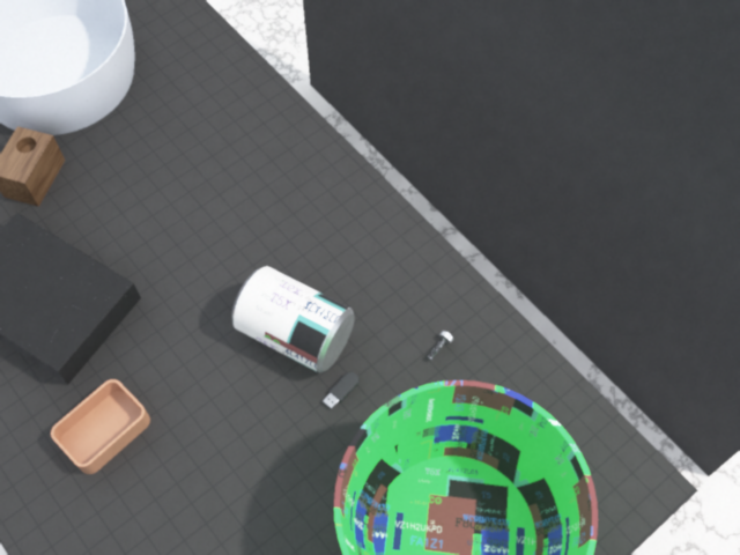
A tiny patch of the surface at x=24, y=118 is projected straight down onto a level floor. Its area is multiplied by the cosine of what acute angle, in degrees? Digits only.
83

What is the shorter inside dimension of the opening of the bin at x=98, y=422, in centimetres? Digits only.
5

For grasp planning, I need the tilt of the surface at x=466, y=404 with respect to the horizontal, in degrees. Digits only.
82

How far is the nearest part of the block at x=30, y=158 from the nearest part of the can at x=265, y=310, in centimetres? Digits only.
29

